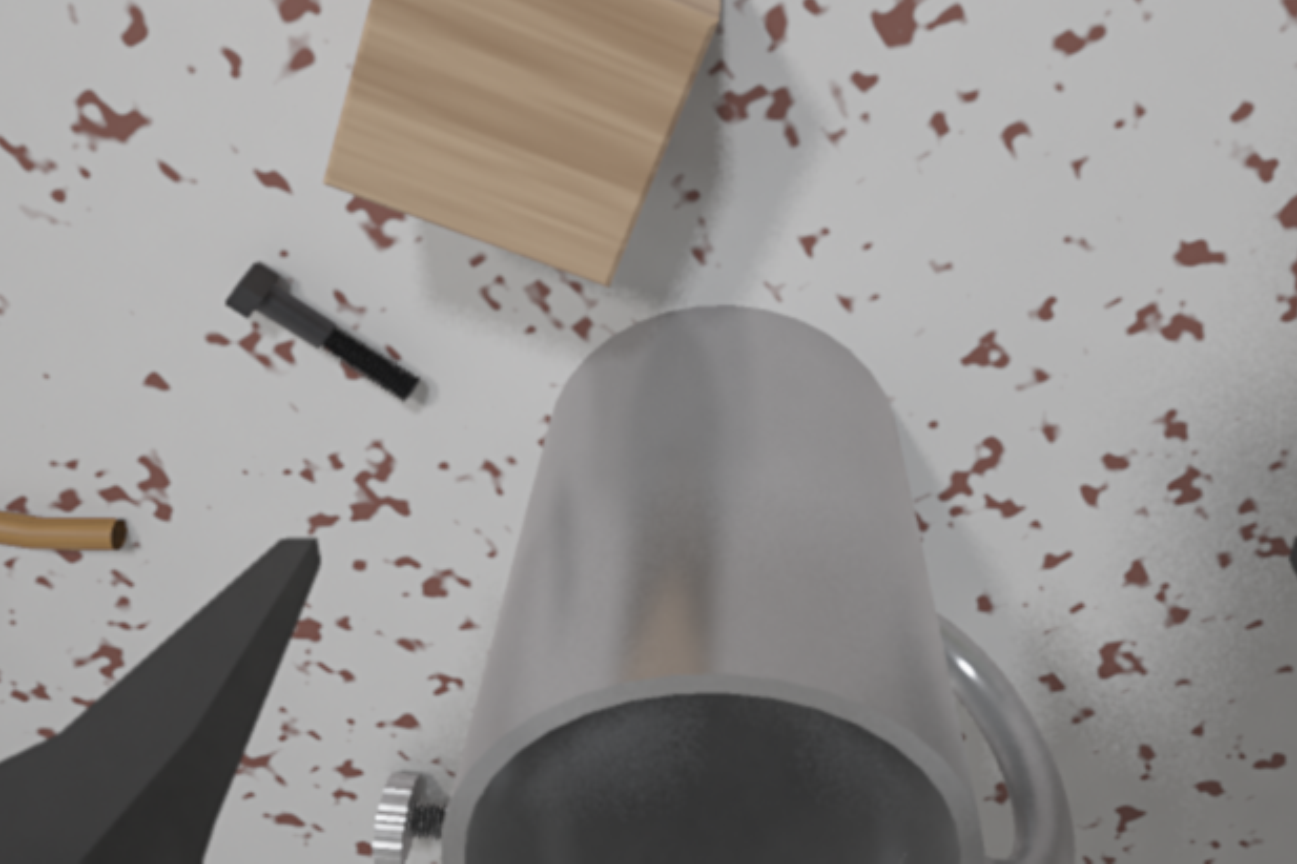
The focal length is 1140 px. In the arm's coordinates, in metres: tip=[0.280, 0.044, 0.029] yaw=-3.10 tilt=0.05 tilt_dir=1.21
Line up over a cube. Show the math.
Cube: pixel (522, 64)
Spot straight below the gripper: (783, 215)
Gap right in the picture ≈ -0.036 m
Gap up in the picture ≈ 0.040 m
Picture right, in the arm's axes = (cos(yaw), sin(yaw)) = (cos(-3.10), sin(-3.10)) = (-0.999, -0.042)
Picture up, in the arm's axes = (-sin(yaw), cos(yaw)) = (0.042, -0.999)
Move = gap right × picture right + gap up × picture up = -0.036 × (-0.999, -0.042) + 0.040 × (0.042, -0.999) = (0.038, -0.038) m
Target = tip + move = (0.280, 0.044) + (0.038, -0.038) = (0.318, 0.006) m
Distance to move = √(0.038² + (-0.038)²) = 0.054 m
Lined up already (within 0.02 m)? 0.054 ≥ 0.02, so no
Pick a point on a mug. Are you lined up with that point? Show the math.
Mug: pixel (734, 577)
Spot straight below the gripper: (783, 215)
Gap right in the picture ≈ -0.008 m
Gap up in the picture ≈ -0.018 m
Picture right, in the arm's axes = (cos(yaw), sin(yaw)) = (cos(-3.10), sin(-3.10)) = (-0.999, -0.042)
Picture up, in the arm's axes = (-sin(yaw), cos(yaw)) = (0.042, -0.999)
Move = gap right × picture right + gap up × picture up = -0.008 × (-0.999, -0.042) + (-0.018) × (0.042, -0.999) = (0.007, 0.018) m
Target = tip + move = (0.280, 0.044) + (0.007, 0.018) = (0.287, 0.062) m
Distance to move = √(0.007² + 0.018²) = 0.019 m
Lined up (within 0.02 m)? 0.019 < 0.02, so yes
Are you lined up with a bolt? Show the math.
Bolt: pixel (316, 328)
Spot straight below the gripper: (783, 215)
Gap right in the picture ≈ -0.083 m
Gap up in the picture ≈ -0.021 m
Picture right, in the arm's axes = (cos(yaw), sin(yaw)) = (cos(-3.10), sin(-3.10)) = (-0.999, -0.042)
Picture up, in the arm's axes = (-sin(yaw), cos(yaw)) = (0.042, -0.999)
Move = gap right × picture right + gap up × picture up = -0.083 × (-0.999, -0.042) + (-0.021) × (0.042, -0.999) = (0.082, 0.024) m
Target = tip + move = (0.280, 0.044) + (0.082, 0.024) = (0.362, 0.068) m
Distance to move = √(0.082² + 0.024²) = 0.085 m
Lined up (within 0.02 m)? 0.085 ≥ 0.02, so no
